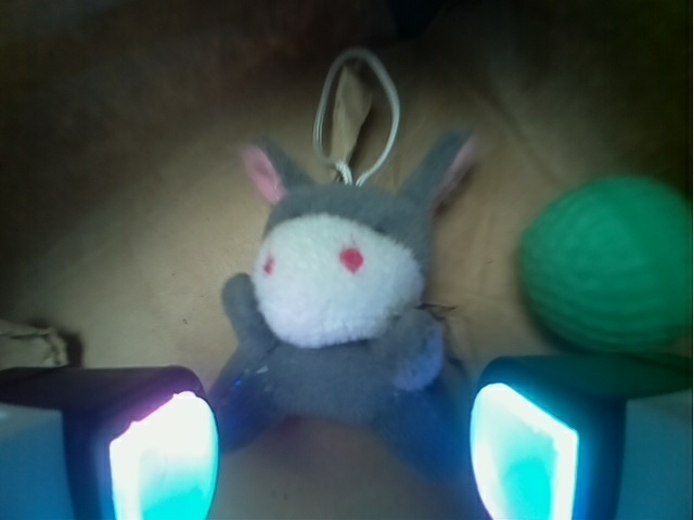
Question: Which is the more faraway one, the bunny at (342, 314) or point (75, 74)?
Answer: point (75, 74)

Question: So how far is the bunny at (342, 314) from point (75, 74)? (in cm)
Answer: 9 centimetres

Question: Is it point (401, 471) or point (588, 295) that's farther from the camera?
Answer: point (401, 471)

Question: Camera-to-point (297, 47) range? (in cm)
Answer: 10 centimetres

Question: Tell me the distance from the camera to point (406, 102). (in cm)
Answer: 10 centimetres

Question: Does point (244, 60) appear closer to the camera than point (325, 325) in this picture? (yes/no)
Answer: no

